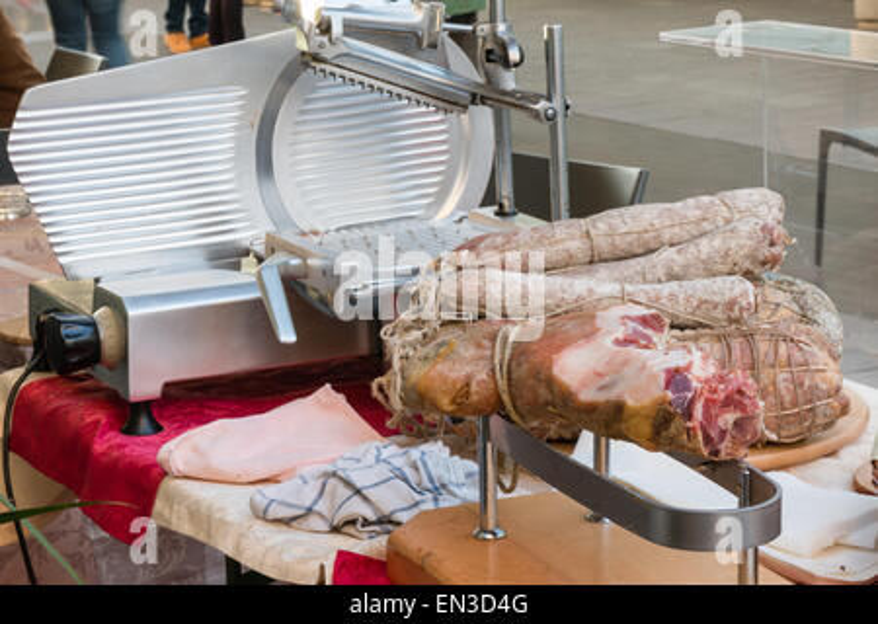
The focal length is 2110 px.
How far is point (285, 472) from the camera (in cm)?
260.2
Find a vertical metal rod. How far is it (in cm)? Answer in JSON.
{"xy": [558, 123], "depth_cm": 268.6}
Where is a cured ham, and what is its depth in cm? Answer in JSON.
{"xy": [580, 383], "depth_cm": 211.5}
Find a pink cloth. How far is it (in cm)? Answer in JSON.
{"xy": [270, 441], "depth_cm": 266.7}
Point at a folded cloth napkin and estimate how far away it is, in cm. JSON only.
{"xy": [369, 490], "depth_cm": 246.9}
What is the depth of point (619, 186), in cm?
374.4
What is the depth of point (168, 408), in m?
2.856
